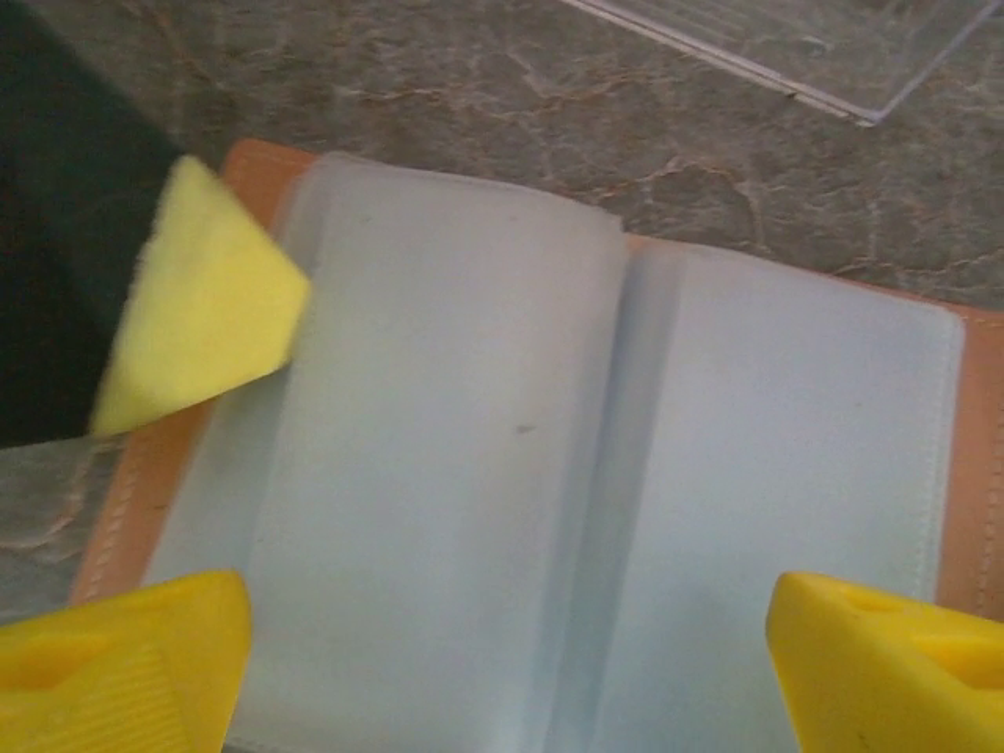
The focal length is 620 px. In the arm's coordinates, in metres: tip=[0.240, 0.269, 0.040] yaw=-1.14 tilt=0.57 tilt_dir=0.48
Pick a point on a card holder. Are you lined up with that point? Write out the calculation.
Card holder: at (628, 471)
Going straight down, the gripper lands at: (511, 592)
Offset right in the picture ~ 0.020 m
Offset up in the picture ~ 0.019 m
Picture right, in the arm's axes = (cos(yaw), sin(yaw)) = (cos(-1.14), sin(-1.14)) = (0.418, -0.909)
Picture up, in the arm's axes = (-sin(yaw), cos(yaw)) = (0.909, 0.418)
Move = offset right * picture right + offset up * picture up = 0.020 * (0.418, -0.909) + 0.019 * (0.909, 0.418) = (0.026, -0.010) m
Target = tip + move = (0.240, 0.269) + (0.026, -0.010) = (0.266, 0.259) m
Length of the move = sqrt(0.026**2 + (-0.010)**2) = 0.028 m
Lined up (within 0.02 m)? 0.028 >= 0.02, so no
